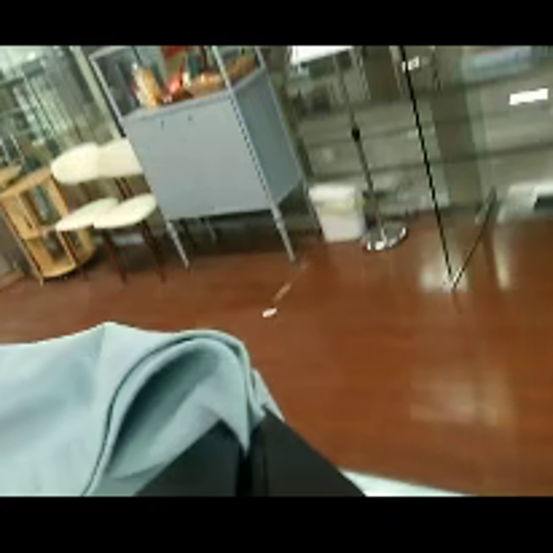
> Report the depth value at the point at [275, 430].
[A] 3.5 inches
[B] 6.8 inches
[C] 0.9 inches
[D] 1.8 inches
B
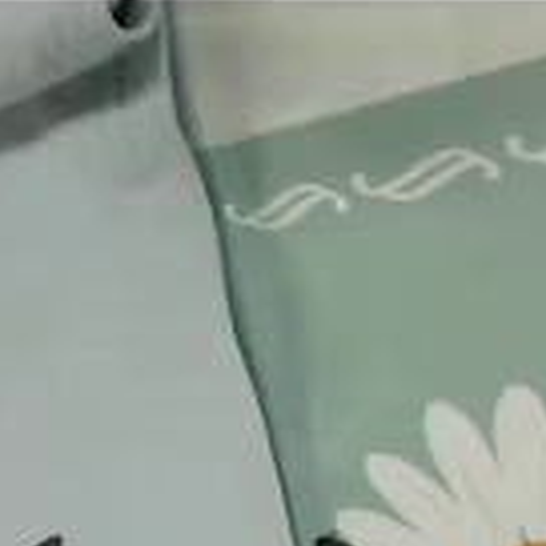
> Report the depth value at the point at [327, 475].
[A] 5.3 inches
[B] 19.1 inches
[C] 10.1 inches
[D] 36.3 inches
C
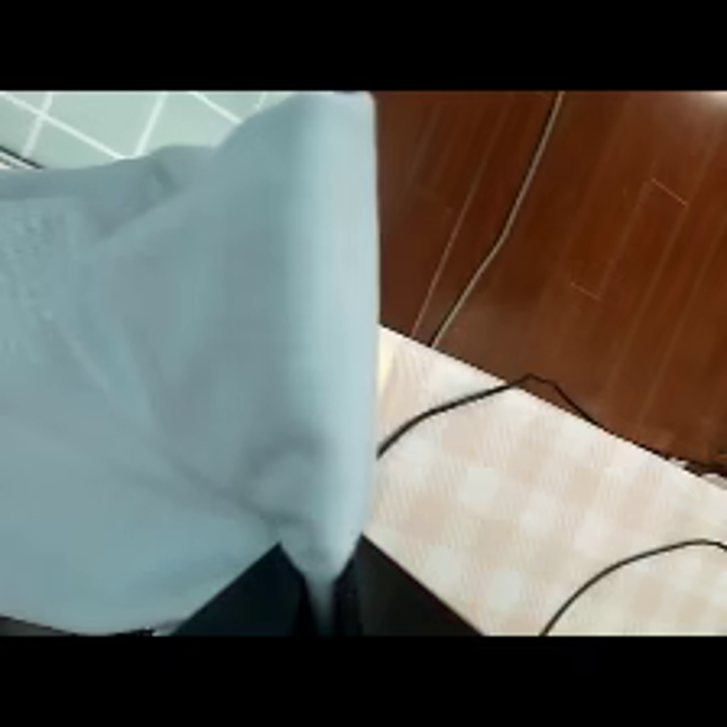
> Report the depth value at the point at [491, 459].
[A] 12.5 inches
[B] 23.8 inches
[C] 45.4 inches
B
